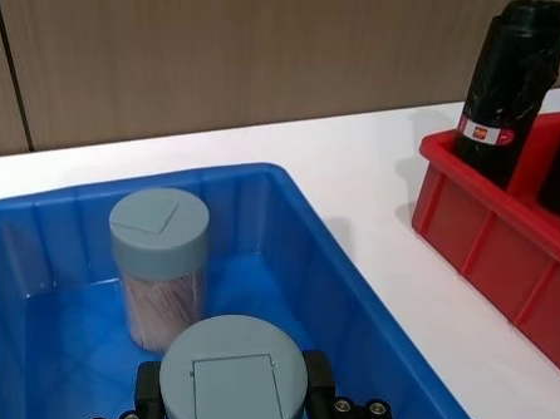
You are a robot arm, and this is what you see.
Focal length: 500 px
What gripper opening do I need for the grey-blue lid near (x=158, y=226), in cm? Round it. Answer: 4 cm
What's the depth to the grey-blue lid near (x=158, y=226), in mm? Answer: 229 mm
